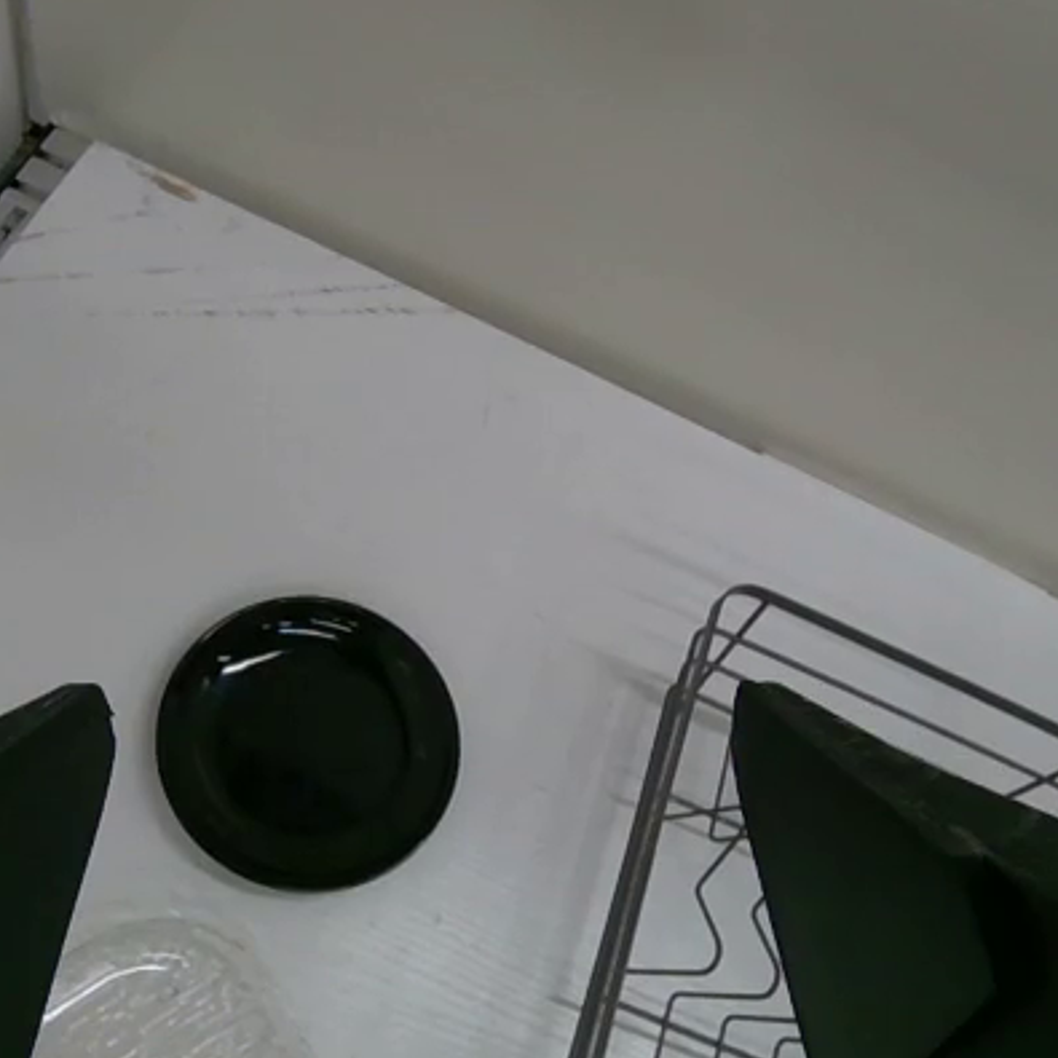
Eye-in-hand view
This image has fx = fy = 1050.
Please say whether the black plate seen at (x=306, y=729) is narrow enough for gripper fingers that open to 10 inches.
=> Yes
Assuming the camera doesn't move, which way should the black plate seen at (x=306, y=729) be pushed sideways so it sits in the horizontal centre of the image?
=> right
